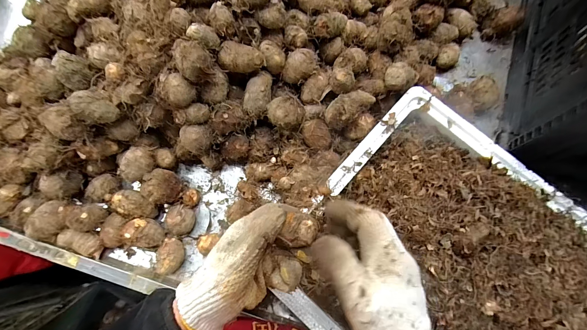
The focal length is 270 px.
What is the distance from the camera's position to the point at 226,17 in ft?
1.181

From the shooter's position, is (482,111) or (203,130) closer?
(203,130)

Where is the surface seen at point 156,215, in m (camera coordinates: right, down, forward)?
(-0.221, 0.081, 0.443)

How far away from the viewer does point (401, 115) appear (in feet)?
1.423

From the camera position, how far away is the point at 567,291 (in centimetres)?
35.2

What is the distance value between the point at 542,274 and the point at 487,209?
0.102 meters

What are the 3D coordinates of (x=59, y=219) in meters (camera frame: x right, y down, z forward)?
(-0.341, 0.080, 0.400)

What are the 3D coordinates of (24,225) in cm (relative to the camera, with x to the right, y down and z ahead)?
(-39.8, 9.0, 40.5)

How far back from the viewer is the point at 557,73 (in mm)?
392

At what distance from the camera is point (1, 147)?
1.343 feet

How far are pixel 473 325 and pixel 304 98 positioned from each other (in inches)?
15.20

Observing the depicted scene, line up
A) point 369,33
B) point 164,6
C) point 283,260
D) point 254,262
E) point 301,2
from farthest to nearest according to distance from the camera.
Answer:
point 369,33 > point 301,2 > point 164,6 > point 283,260 > point 254,262

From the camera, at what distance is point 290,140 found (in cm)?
43.0

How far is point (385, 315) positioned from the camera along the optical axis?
219 mm

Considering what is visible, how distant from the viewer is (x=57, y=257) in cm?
41.0

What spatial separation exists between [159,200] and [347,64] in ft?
1.169

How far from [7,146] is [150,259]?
26.9 centimetres

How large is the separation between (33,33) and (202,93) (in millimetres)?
315

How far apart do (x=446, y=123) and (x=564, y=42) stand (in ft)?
0.630

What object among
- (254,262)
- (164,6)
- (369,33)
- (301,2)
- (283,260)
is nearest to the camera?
(254,262)

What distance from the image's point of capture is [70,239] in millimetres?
407

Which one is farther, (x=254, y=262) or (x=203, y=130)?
(x=203, y=130)

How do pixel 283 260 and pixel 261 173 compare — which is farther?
pixel 261 173
